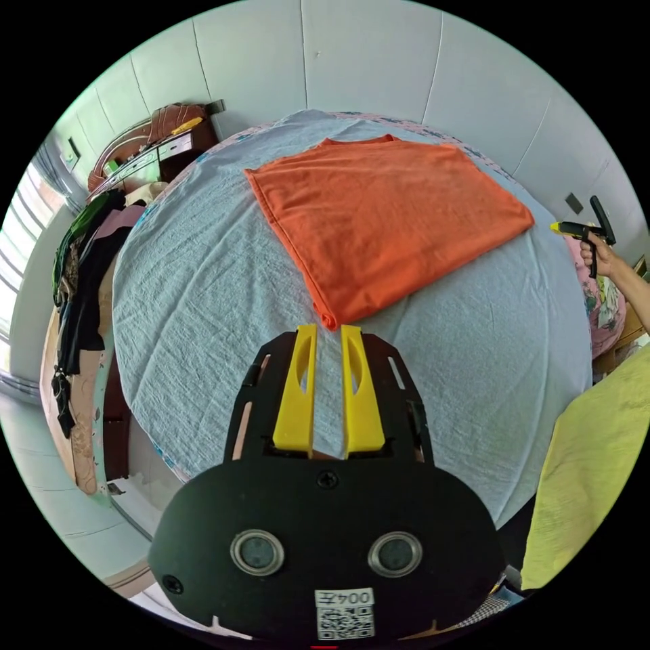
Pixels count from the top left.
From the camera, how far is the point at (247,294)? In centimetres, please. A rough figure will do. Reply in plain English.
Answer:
The camera is separated from the point at (247,294) by 28 centimetres.
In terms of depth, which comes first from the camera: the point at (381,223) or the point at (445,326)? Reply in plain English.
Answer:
Of the point at (381,223) and the point at (445,326), the one in front from the camera's view is the point at (445,326).
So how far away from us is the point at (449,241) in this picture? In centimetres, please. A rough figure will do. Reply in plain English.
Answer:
Looking through the camera, the point at (449,241) is about 29 centimetres away.
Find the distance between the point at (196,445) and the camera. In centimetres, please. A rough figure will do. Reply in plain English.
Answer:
The estimated depth of the point at (196,445) from the camera is 21 centimetres.
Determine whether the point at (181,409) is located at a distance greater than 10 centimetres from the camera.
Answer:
Yes.
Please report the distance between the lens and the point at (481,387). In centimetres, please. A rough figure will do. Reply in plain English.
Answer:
The distance from the camera to the point at (481,387) is 23 centimetres.
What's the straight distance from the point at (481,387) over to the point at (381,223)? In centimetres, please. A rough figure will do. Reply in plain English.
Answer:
Straight-line distance, the point at (481,387) to the point at (381,223): 32 centimetres.
